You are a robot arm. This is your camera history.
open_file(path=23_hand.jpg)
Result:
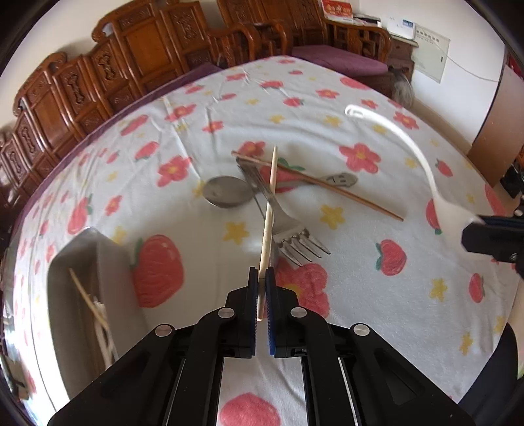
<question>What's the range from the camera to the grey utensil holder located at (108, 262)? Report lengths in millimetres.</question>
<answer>145 millimetres.</answer>
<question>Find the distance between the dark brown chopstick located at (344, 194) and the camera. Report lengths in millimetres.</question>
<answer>195 millimetres.</answer>
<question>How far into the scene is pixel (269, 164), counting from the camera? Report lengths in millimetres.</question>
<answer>226 millimetres.</answer>
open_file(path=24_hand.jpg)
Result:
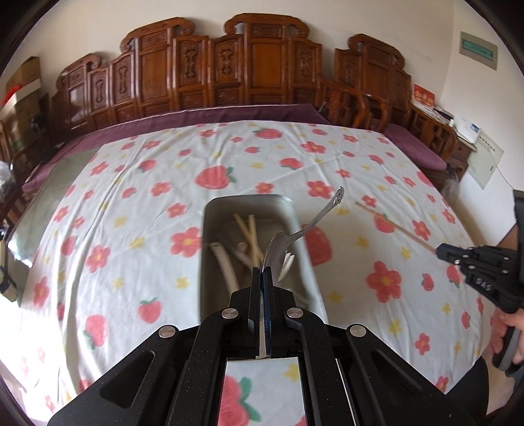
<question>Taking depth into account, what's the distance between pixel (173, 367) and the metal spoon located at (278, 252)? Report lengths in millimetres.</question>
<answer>129 millimetres.</answer>
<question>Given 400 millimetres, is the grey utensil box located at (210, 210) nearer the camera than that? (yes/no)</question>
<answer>Yes.</answer>
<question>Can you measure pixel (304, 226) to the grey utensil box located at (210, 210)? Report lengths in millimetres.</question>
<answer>151 millimetres.</answer>
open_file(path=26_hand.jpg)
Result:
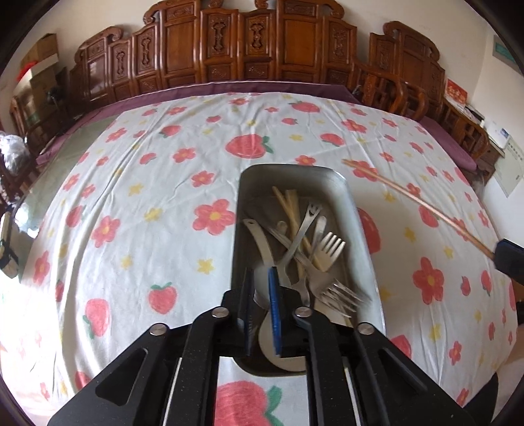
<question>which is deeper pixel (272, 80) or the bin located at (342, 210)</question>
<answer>Pixel (272, 80).</answer>
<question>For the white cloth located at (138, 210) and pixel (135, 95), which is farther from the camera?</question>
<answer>Pixel (135, 95).</answer>
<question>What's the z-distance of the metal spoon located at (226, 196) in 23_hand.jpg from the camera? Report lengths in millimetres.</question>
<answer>198 millimetres.</answer>
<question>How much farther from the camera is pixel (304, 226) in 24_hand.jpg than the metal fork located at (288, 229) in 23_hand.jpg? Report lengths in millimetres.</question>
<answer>145 millimetres.</answer>
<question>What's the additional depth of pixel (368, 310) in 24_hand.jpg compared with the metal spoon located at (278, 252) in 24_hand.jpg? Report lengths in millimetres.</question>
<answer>57 millimetres.</answer>
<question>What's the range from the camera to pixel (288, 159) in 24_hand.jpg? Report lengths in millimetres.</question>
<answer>449 millimetres.</answer>
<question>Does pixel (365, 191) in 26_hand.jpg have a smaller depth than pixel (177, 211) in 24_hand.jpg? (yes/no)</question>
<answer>Yes.</answer>
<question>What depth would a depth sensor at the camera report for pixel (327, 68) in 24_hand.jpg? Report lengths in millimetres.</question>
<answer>992 millimetres.</answer>
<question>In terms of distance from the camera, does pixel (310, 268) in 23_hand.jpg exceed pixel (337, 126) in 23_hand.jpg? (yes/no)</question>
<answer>No.</answer>
